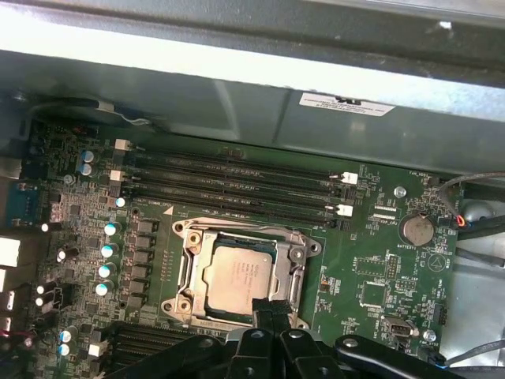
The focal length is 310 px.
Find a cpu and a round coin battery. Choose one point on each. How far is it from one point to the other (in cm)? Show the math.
Cpu: at (238, 275), depth ≈ 21.1 cm
Round coin battery: at (416, 229), depth ≈ 21.0 cm
Offset across the image ≈ 12.4 cm
Depth offset = 21.1 - 21.0 = 0.1 cm
Straight-line distance = sqrt(offset across the image^2 + depth offset^2) = sqrt(12.4^2 + 0.1^2) = 12.4 cm
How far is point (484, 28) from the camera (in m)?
0.065
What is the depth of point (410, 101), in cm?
6.8
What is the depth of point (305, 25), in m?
0.066
